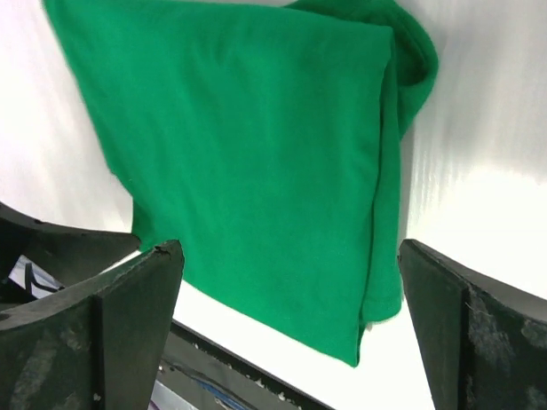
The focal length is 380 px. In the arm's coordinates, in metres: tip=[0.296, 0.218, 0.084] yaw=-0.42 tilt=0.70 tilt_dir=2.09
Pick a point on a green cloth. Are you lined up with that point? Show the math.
Green cloth: pixel (253, 101)
Going straight down, the gripper lands at: (360, 186)
Gap right in the image ≈ -0.067 m
Gap up in the image ≈ 0.033 m
Image right, in the arm's axes = (cos(yaw), sin(yaw)) = (cos(-0.42), sin(-0.42)) = (0.913, -0.408)
Image up, in the arm's axes = (-sin(yaw), cos(yaw)) = (0.408, 0.913)
Move = gap right × image right + gap up × image up = -0.067 × (0.913, -0.408) + 0.033 × (0.408, 0.913) = (-0.048, 0.057) m
Goal = tip + move = (0.296, 0.218) + (-0.048, 0.057) = (0.248, 0.275) m
Length of the move = √((-0.048)² + 0.057²) = 0.075 m
Lined up (within 0.02 m)? 0.075 ≥ 0.02, so no
